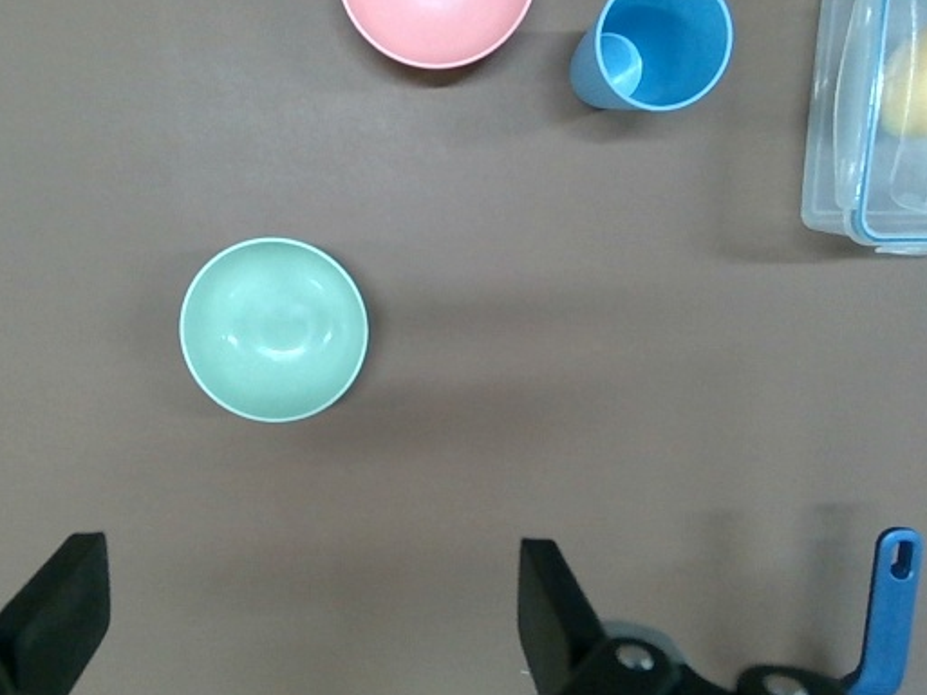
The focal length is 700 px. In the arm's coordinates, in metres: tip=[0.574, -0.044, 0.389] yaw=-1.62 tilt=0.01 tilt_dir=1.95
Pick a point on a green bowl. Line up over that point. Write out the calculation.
Green bowl: pixel (275, 327)
Where the gripper would land: (352, 319)
Offset right in the image: about -0.061 m
Offset up in the image: about -0.008 m
Image right, in the arm's axes = (cos(yaw), sin(yaw)) = (cos(-1.62), sin(-1.62)) = (-0.049, -0.999)
Image up, in the arm's axes = (-sin(yaw), cos(yaw)) = (0.999, -0.049)
Move = offset right * image right + offset up * image up = -0.061 * (-0.049, -0.999) + (-0.008) * (0.999, -0.049) = (-0.005, 0.061) m
New position = tip + move = (0.574, -0.044) + (-0.005, 0.061) = (0.569, 0.017) m
Distance to move = sqrt((-0.005)^2 + 0.061^2) = 0.061 m
Lined up to begin with (within 0.02 m)? 0.061 >= 0.02, so no
